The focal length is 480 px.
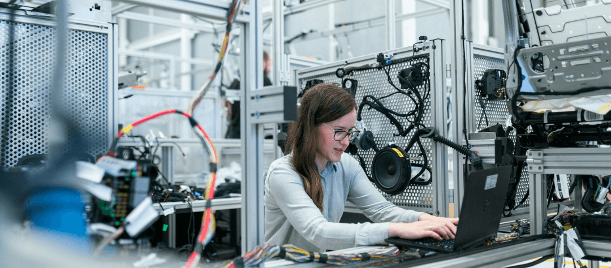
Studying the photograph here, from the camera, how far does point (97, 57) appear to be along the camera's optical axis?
1.64 m

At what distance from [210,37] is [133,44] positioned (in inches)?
99.0

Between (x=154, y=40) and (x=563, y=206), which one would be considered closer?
(x=563, y=206)

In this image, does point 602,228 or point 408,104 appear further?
point 408,104

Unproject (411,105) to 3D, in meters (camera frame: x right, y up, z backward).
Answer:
(0.36, 0.10, -1.63)

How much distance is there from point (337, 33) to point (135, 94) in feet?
5.45

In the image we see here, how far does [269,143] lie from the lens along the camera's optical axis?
3.52 metres

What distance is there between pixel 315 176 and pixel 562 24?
2.50 feet

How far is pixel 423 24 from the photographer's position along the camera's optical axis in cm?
519

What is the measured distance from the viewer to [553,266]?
1.27 meters

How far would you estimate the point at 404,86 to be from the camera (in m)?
1.63

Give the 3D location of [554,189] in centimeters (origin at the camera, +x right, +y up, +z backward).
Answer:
(83, -18, -160)

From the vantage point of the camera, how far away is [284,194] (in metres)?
1.20

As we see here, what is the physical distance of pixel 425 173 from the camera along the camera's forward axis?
7.59 ft

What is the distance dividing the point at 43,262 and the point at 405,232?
2.36 ft

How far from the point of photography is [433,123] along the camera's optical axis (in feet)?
5.08

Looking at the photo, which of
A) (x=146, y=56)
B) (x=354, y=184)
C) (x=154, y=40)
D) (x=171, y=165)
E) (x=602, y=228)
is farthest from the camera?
(x=154, y=40)

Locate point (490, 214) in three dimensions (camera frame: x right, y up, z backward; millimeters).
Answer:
(426, -186, -1106)

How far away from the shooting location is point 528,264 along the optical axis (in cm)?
118

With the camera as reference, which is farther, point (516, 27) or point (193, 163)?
point (193, 163)

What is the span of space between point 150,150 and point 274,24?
105 centimetres

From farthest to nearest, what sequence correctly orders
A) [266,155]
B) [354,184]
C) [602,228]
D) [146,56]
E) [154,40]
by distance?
1. [154,40]
2. [146,56]
3. [266,155]
4. [354,184]
5. [602,228]

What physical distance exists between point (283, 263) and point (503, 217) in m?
0.95
